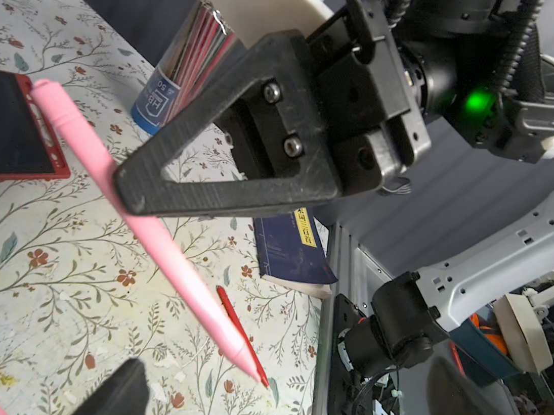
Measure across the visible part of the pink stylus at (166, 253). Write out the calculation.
Physical size ≈ 12.0 cm
Endpoints: (38, 81), (260, 379)
Size in pixels = sqrt((260 - 38)^2 + (379 - 81)^2) = 372 px
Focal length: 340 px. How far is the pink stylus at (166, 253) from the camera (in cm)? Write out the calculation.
Distance = focal length * physical size / size in pixels = 340 * 12.0 / 372 = 11.0 cm
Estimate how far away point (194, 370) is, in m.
0.320
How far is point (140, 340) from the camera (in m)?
0.302
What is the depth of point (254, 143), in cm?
13.7
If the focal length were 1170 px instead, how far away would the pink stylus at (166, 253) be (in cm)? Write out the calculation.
Distance = focal length * physical size / size in pixels = 1170 * 12.0 / 372 = 37.7 cm
